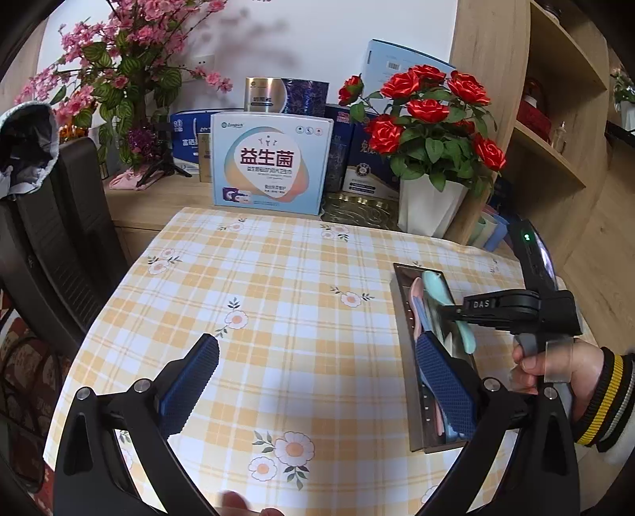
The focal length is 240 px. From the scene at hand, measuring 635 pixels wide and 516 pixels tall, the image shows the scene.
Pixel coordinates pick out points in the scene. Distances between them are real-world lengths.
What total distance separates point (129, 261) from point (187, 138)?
0.430 metres

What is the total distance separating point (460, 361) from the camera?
3.13 inches

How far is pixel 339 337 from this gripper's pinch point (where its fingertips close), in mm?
189

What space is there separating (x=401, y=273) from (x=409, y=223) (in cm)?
21.8

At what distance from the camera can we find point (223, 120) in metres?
0.445

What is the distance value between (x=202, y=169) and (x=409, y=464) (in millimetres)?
846

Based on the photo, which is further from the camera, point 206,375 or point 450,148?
point 450,148

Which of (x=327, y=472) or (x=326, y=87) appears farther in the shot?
(x=326, y=87)

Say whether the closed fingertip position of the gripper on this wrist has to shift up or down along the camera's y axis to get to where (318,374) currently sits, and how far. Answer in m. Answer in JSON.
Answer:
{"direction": "down", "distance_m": 0.092}

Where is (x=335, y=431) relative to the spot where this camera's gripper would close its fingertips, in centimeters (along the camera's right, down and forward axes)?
(2.1, 14.0, 8.0)

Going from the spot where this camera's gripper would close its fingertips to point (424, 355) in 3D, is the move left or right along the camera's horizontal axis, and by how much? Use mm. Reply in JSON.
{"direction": "right", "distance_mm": 50}

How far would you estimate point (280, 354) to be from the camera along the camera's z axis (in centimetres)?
27.6

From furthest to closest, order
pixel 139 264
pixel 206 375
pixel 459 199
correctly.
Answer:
pixel 459 199, pixel 139 264, pixel 206 375

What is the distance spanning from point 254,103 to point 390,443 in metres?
0.719

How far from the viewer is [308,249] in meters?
0.442

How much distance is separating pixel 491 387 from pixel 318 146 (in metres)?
0.523

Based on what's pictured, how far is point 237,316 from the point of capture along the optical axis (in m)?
0.308

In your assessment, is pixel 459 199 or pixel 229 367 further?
pixel 459 199

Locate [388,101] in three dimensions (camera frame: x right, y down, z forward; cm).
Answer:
(21.2, -47.3, 57.4)

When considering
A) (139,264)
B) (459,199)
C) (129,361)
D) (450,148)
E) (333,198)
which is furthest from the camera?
(333,198)

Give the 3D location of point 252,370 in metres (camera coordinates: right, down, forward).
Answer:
(-0.072, 0.121, 0.253)

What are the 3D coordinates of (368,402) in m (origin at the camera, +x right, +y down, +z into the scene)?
(0.059, 0.157, 0.240)

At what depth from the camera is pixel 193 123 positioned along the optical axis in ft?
1.988

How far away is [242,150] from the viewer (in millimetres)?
492

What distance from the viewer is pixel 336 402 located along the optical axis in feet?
0.776

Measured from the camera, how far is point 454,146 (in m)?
0.320

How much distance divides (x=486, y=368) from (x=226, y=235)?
505 mm
